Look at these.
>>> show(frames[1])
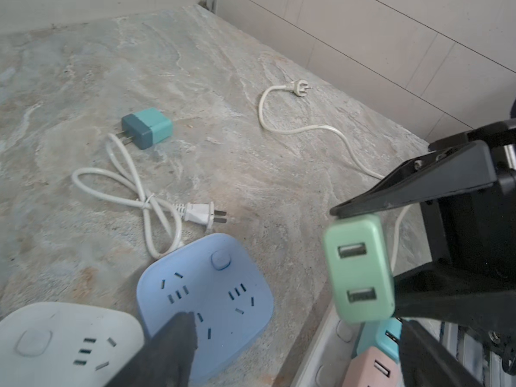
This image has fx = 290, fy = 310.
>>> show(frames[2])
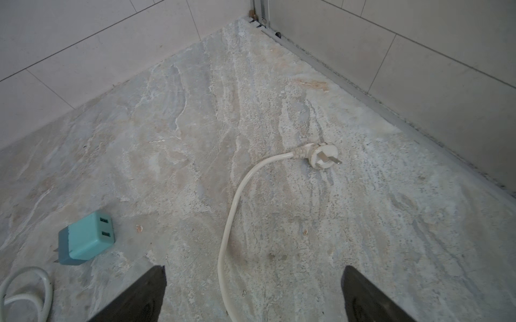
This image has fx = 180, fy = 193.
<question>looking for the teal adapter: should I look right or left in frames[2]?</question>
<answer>Left.</answer>
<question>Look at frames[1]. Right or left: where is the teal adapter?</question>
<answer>Right.</answer>
